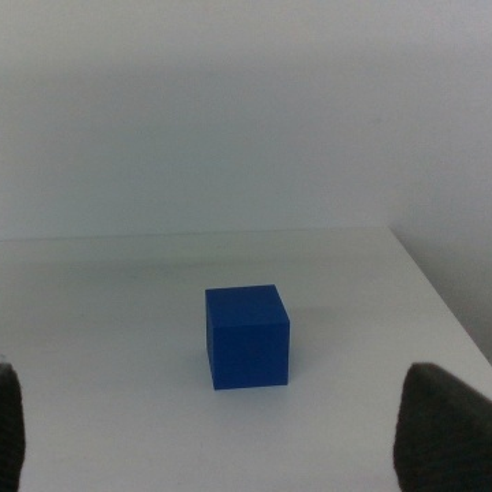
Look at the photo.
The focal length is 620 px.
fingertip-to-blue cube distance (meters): 0.280
